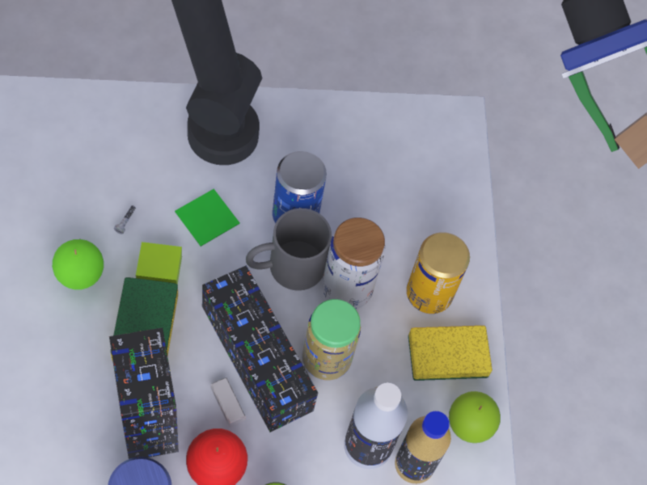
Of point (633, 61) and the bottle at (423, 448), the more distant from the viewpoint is point (633, 61).
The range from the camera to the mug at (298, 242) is 1.68 meters.
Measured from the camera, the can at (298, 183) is 1.59 meters away.
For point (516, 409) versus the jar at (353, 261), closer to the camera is the jar at (353, 261).
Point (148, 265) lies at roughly 1.62 meters from the camera.
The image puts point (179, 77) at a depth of 2.56 meters.
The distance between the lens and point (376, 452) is 1.48 meters.
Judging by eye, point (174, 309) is 1.60 meters from the camera.
